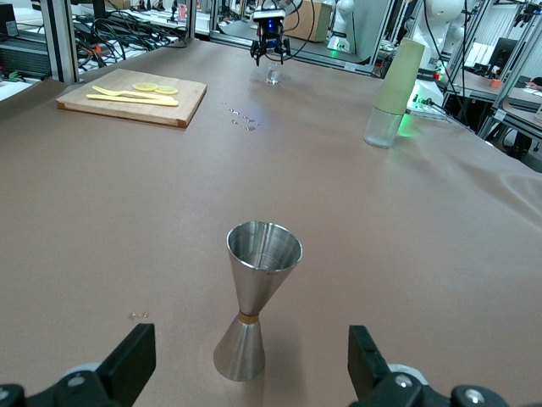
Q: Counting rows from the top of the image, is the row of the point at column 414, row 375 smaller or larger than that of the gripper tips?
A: Larger.
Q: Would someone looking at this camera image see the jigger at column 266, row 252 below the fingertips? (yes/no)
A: No.
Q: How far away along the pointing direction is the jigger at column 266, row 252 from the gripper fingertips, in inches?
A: 2.4 in.
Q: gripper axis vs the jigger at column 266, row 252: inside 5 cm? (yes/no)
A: Yes.
